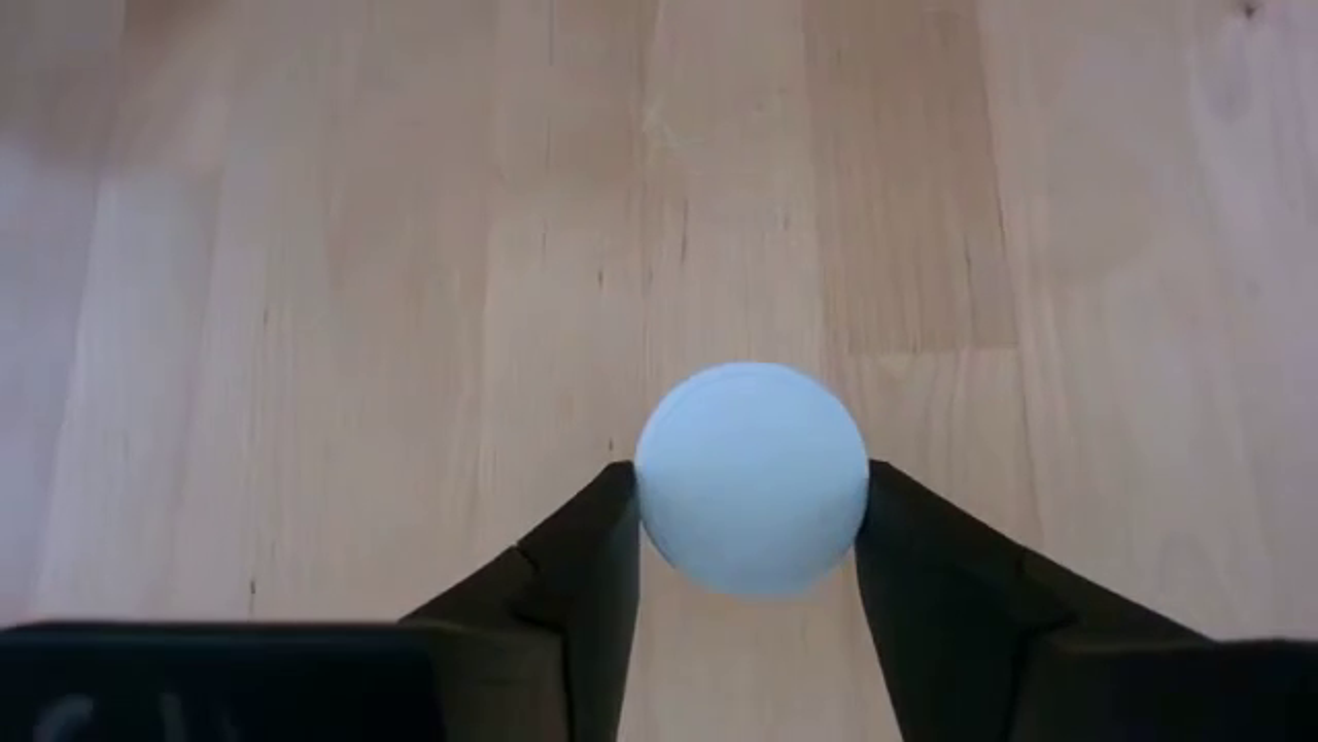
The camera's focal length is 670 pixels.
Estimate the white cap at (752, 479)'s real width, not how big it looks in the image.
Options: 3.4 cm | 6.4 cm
3.4 cm
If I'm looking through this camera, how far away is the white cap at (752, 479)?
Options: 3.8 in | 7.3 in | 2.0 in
3.8 in
